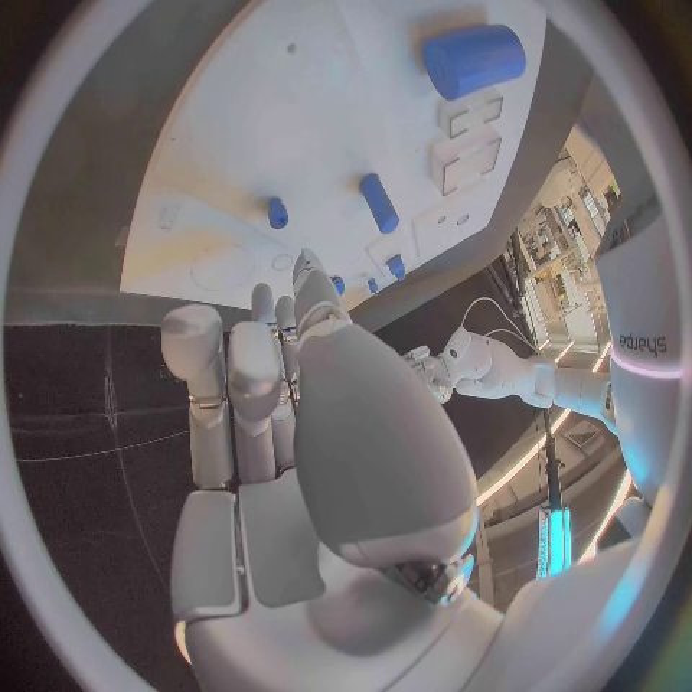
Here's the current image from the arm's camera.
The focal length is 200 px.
1. What distance is the spot at pixel 441,242 from the camera at?
(a) 20.8cm (b) 14.7cm (c) 41.7cm (d) 29.5cm
(d) 29.5cm
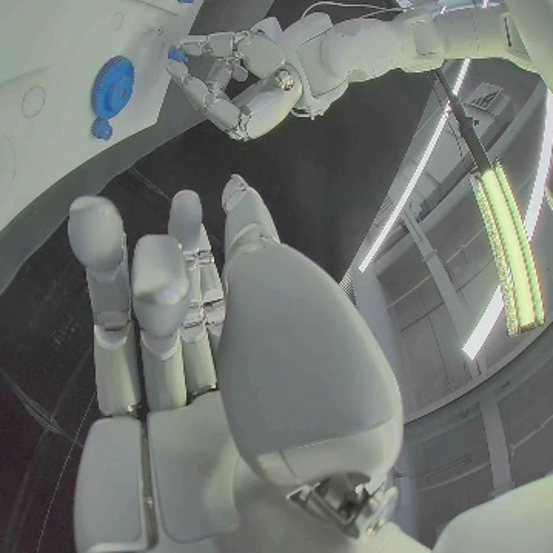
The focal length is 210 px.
2. What distance is the spot at pixel 364,227 from the camera at?
(a) 75.2cm (b) 118.0cm (c) 47.9cm
(b) 118.0cm
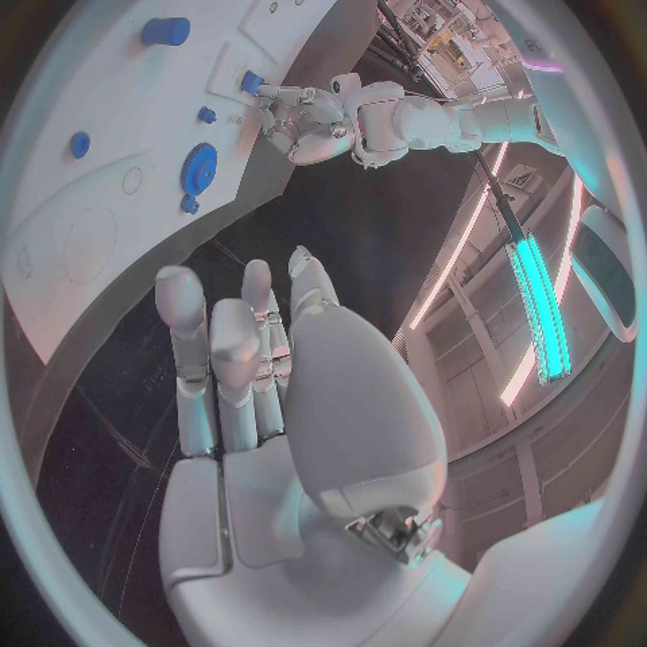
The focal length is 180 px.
3. What distance is the spot at pixel 173,170 from the camera at?
(a) 14.5cm (b) 98.7cm (c) 27.5cm (d) 52.1cm
(a) 14.5cm
